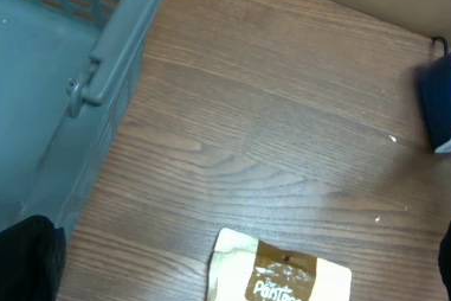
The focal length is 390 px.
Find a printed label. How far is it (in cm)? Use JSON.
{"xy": [282, 279], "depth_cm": 40.4}
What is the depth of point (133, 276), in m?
0.395
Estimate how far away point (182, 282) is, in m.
0.402
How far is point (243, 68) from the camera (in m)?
0.490
